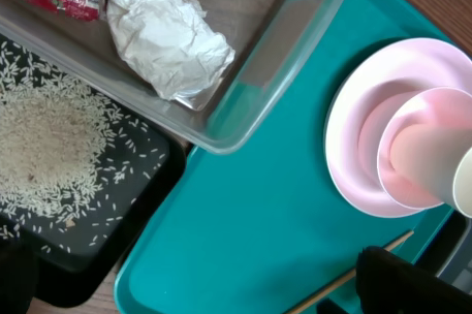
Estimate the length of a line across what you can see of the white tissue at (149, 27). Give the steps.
True span ≈ 6.5 cm
Edge pixels: (118, 50), (186, 0)
Apparent span = sqrt((186 - 118)^2 + (50 - 0)^2) = 84 px
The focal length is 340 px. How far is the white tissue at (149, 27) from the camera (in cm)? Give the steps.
Depth = focal length * true span / apparent span = 340 * 6.5 / 84 = 26.3 cm
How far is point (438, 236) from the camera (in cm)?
38.9
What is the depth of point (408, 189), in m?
0.341
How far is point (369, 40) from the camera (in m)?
0.329
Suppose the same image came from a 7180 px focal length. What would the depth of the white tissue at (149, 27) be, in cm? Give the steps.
Depth = focal length * true span / apparent span = 7180 * 6.5 / 84 = 555.6 cm
